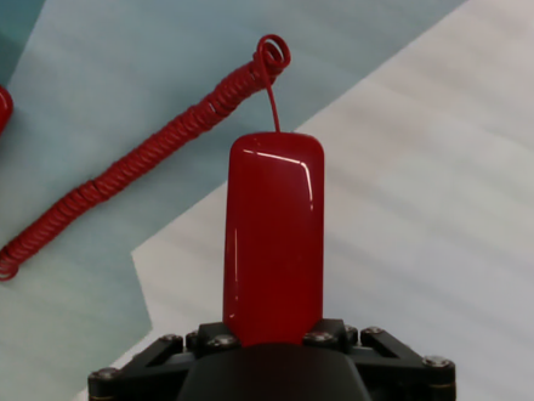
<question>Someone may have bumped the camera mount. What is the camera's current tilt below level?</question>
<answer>roughly 75°</answer>
